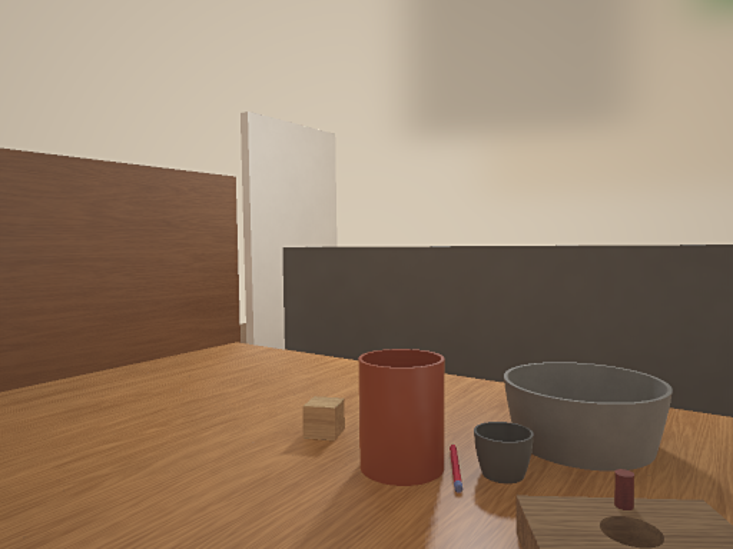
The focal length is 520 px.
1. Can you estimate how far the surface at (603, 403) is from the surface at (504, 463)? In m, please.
around 0.113 m
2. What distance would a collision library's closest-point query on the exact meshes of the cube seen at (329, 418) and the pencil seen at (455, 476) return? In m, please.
around 0.131 m
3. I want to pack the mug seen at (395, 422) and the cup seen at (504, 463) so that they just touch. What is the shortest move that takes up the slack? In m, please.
around 0.029 m
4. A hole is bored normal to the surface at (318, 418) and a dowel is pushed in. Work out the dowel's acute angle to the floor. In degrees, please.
around 0°
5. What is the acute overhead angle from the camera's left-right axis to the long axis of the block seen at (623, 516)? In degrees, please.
around 4°
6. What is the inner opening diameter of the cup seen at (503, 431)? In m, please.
around 0.052 m
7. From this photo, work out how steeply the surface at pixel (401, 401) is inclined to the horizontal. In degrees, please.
around 90°
